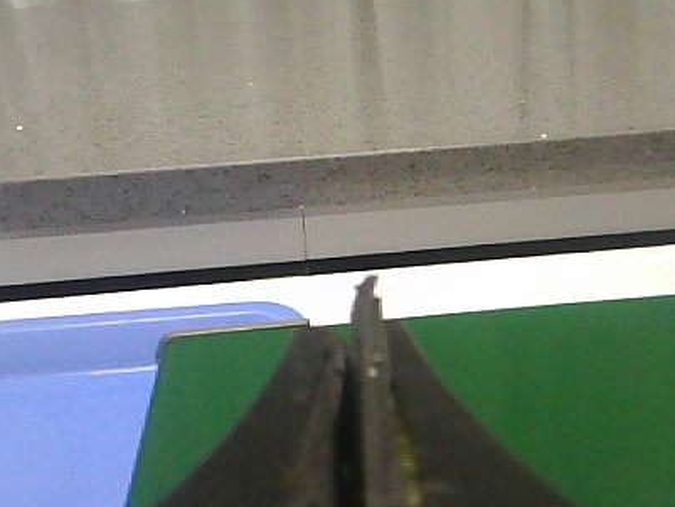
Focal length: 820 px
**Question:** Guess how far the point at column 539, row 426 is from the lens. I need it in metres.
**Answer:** 0.36 meters

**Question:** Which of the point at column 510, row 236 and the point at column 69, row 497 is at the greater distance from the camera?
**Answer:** The point at column 510, row 236

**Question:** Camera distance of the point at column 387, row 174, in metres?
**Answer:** 0.59 meters

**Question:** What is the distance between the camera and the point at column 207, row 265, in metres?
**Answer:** 0.62 meters

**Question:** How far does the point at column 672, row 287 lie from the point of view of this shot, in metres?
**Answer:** 0.58 meters

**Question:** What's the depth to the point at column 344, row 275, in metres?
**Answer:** 0.62 meters

